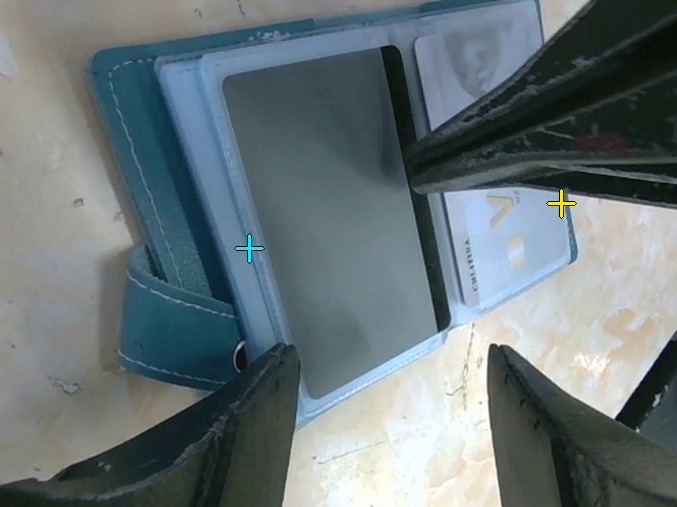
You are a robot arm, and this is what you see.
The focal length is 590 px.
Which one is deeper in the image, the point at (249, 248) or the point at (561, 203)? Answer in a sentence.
Of the point at (561, 203) and the point at (249, 248), the one sitting further away is the point at (561, 203).
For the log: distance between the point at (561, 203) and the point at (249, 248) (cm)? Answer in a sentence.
The point at (561, 203) and the point at (249, 248) are 12.6 cm apart.
